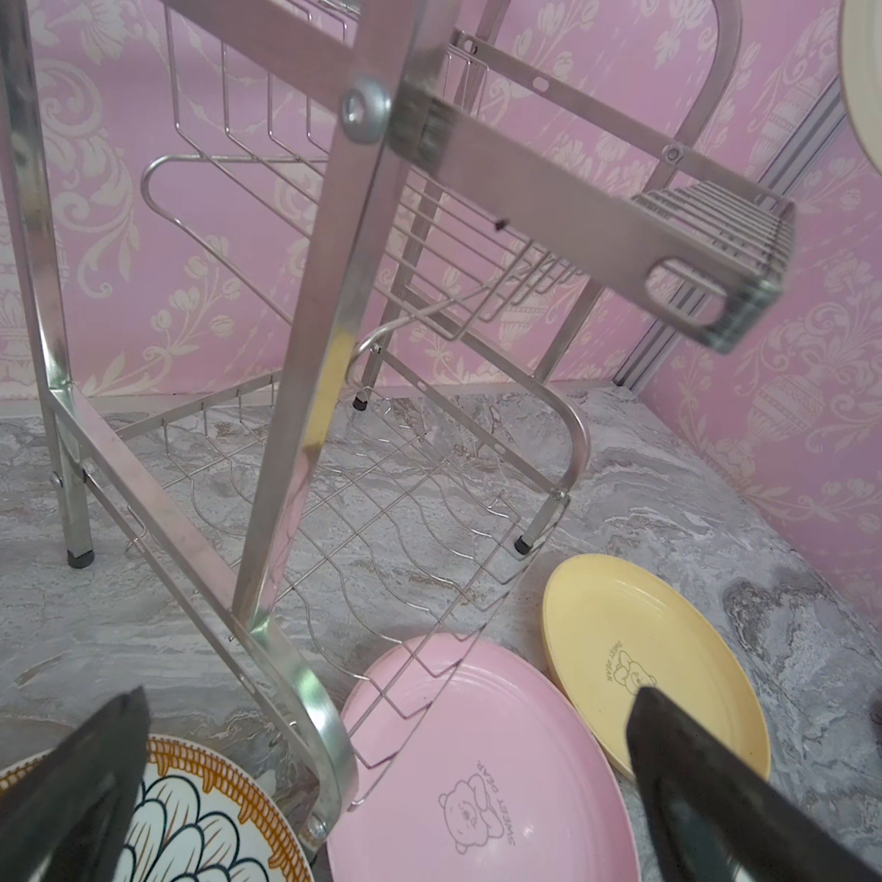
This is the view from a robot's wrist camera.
From the viewpoint of the camera, is the yellow plate located at <625, 635> to the right or left of the petal-patterned plate located at <209, 828>?
(1) right
(2) left
=> (1) right
The yellow plate located at <625, 635>: which way does the dish rack located at <292, 506> have to move to get there, right or left?
(1) right
(2) left
=> (1) right
to avoid bumping into the pink plate located at <498, 800>, should the gripper go left or right?
(1) left
(2) right
=> (1) left
To be placed on the dish rack located at <292, 506>, does the pink plate located at <498, 800> have to go down or up in the frame?
(1) up
(2) down
=> (1) up
